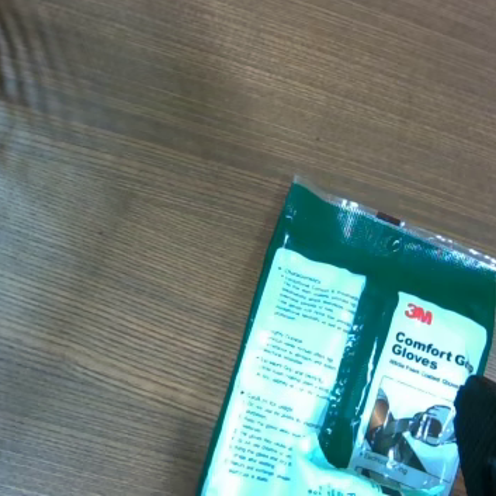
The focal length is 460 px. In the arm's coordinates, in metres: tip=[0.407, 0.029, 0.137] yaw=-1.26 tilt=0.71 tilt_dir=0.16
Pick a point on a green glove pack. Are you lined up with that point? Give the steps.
Green glove pack: at (368, 335)
Going straight down, the gripper lands at: (180, 375)
Gap right in the picture ≈ 0.097 m
Gap up in the picture ≈ 0.022 m
Picture right, in the arm's axes = (cos(yaw), sin(yaw)) = (cos(-1.26), sin(-1.26)) = (0.306, -0.952)
Picture up, in the arm's axes = (-sin(yaw), cos(yaw)) = (0.952, 0.306)
Move = gap right × picture right + gap up × picture up = 0.097 × (0.306, -0.952) + 0.022 × (0.952, 0.306) = (0.051, -0.086) m
Target = tip + move = (0.407, 0.029) + (0.051, -0.086) = (0.458, -0.057) m
Length of the move = √(0.051² + (-0.086)²) = 0.100 m
Lined up (within 0.02 m)? 0.100 ≥ 0.02, so no
